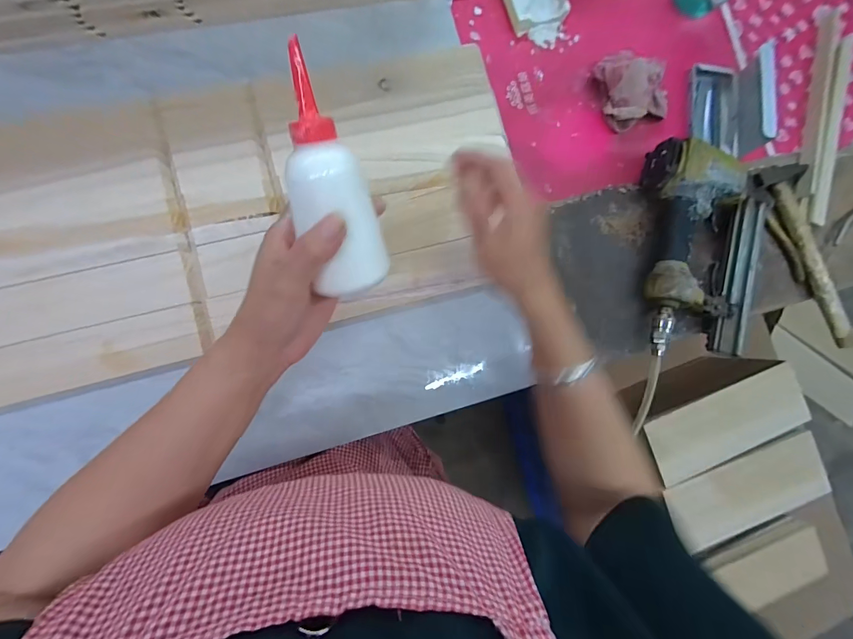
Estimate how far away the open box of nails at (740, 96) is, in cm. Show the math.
Edges: (760, 45), (759, 147)
Real size ≈ 12.8 cm
Size in pixels = √((760 - 759)² + (147 - 45)²) = 102 px
Focal length ≈ 370 px
Distance = focal length · real size / size in pixels = 370 · 12.8 / 102 = 46.4 cm
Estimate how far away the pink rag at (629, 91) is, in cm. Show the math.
Edges: (624, 51), (624, 131)
Real size ≈ 10.2 cm
Size in pixels = 131 - 51 = 80 px
Distance = focal length · real size / size in pixels = 370 · 10.2 / 80 = 47.2 cm
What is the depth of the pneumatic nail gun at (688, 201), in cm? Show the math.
Edges: (708, 143), (708, 350)
Real size ≈ 25.2 cm
Size in pixels = 350 - 143 = 207 px
Distance = focal length · real size / size in pixels = 370 · 25.2 / 207 = 45.0 cm
